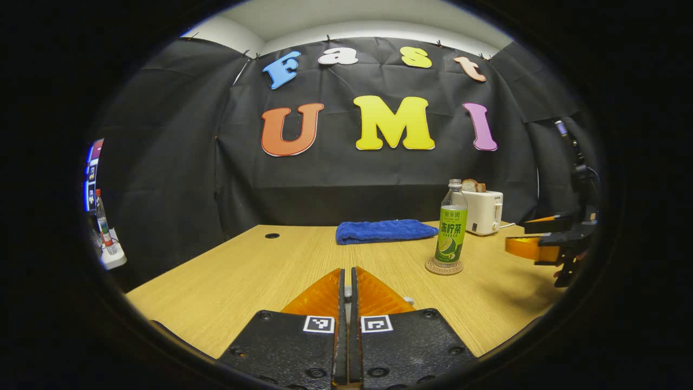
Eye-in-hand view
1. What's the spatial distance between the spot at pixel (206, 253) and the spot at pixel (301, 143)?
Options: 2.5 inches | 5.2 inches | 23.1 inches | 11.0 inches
23.1 inches
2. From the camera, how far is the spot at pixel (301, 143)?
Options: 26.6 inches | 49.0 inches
26.6 inches
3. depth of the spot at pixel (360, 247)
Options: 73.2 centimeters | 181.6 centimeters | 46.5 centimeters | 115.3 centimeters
46.5 centimeters
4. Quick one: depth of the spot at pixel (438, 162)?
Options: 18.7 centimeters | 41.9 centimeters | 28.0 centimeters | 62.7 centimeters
62.7 centimeters
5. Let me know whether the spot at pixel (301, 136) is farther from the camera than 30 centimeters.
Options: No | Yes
Yes
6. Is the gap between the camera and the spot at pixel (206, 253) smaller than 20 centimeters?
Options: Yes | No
No
